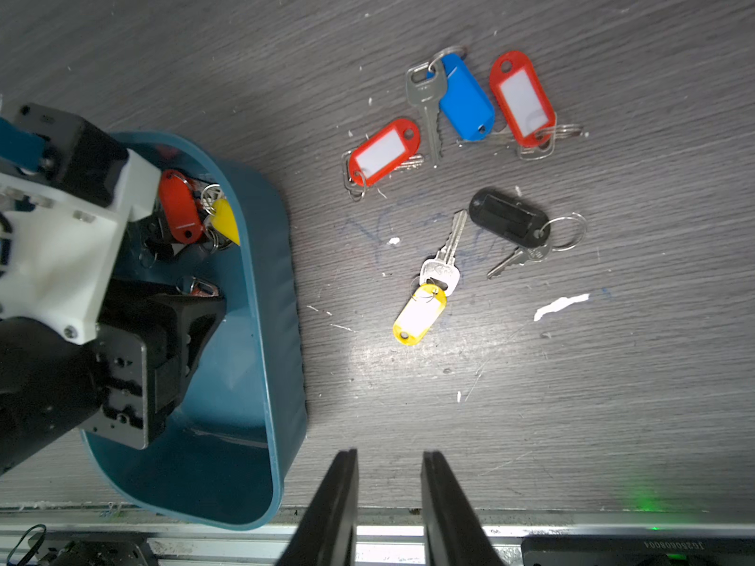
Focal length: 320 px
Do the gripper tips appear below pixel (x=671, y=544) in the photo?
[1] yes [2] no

[2] no

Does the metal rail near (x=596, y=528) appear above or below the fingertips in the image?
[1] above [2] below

[2] below

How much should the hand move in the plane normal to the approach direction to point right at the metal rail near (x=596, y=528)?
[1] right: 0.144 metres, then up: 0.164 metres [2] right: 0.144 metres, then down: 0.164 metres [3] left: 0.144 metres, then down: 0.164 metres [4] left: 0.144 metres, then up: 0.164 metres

[2] right: 0.144 metres, then down: 0.164 metres

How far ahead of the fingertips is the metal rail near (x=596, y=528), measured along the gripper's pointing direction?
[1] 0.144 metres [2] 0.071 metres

[2] 0.071 metres

